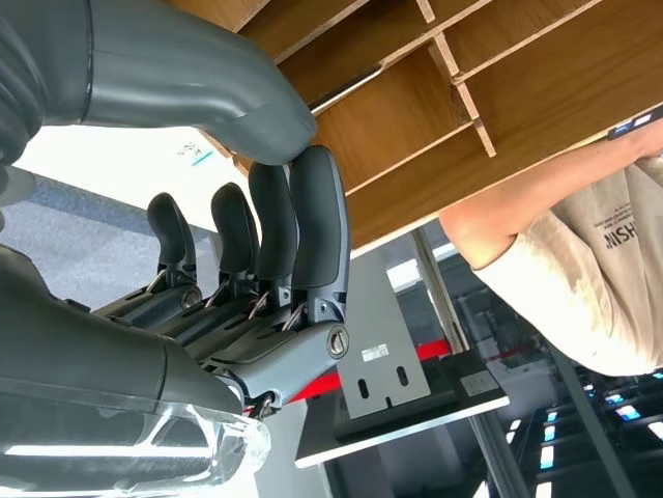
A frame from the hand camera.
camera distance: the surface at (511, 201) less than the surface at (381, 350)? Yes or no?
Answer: Yes.
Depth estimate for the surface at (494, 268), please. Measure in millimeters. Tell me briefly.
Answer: Somewhere near 578 mm.
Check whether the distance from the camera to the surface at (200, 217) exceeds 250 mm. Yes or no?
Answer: Yes.
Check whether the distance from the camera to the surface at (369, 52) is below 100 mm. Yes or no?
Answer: No.
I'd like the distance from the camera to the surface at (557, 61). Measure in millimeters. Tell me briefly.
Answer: Maybe 222 mm.
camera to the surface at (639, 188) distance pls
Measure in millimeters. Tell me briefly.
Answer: About 708 mm.
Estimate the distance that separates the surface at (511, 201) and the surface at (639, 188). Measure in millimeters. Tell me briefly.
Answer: Around 304 mm.
